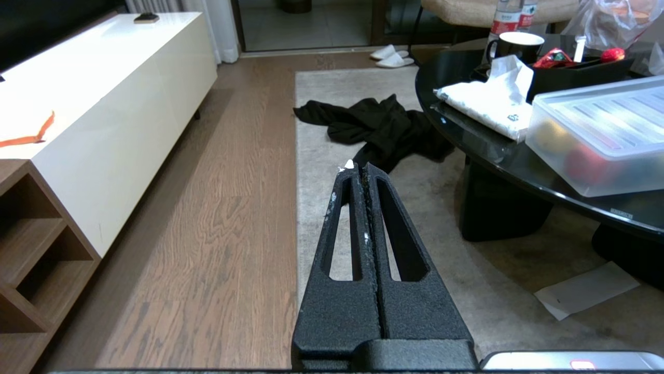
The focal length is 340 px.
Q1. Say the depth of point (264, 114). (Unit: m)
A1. 1.60

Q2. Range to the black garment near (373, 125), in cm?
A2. 135

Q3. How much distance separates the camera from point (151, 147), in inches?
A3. 40

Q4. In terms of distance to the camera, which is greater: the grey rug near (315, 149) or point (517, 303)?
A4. grey rug near (315, 149)

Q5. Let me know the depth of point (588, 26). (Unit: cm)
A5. 101

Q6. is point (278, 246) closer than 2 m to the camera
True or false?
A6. true

